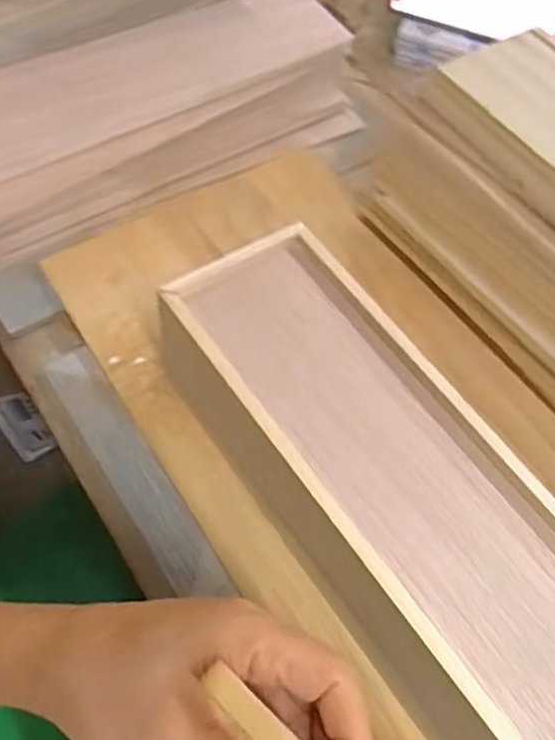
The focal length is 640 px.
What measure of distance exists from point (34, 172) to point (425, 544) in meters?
0.352

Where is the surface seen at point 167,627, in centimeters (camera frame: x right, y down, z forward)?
(-4.0, 9.2, 23.0)

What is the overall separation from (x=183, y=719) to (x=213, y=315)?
0.211 metres

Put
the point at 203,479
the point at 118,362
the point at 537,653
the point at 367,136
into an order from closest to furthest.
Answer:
the point at 537,653 < the point at 203,479 < the point at 118,362 < the point at 367,136

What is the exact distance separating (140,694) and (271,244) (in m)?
0.259

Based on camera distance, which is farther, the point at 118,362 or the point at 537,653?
the point at 118,362

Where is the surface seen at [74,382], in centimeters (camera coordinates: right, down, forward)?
(-14.2, 0.8, 44.4)

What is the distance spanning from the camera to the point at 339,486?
327 mm

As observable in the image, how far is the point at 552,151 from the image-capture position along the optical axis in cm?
40.3

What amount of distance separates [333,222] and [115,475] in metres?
0.295

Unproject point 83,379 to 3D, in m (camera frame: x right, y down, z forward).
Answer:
(-0.136, 0.006, 0.444)

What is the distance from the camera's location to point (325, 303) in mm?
375

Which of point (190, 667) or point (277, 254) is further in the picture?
point (277, 254)

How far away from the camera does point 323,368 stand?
355 millimetres

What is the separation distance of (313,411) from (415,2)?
493mm

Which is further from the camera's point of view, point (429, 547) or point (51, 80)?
point (51, 80)

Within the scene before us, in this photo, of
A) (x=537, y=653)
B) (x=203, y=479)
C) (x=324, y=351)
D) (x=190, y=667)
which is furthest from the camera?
(x=203, y=479)

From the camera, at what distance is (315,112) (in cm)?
59.2

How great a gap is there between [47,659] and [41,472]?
37.00 inches

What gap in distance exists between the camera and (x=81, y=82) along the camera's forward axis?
0.474 m

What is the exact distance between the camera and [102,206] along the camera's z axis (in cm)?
50.7

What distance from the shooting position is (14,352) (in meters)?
0.465

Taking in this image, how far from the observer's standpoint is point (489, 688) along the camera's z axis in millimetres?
290
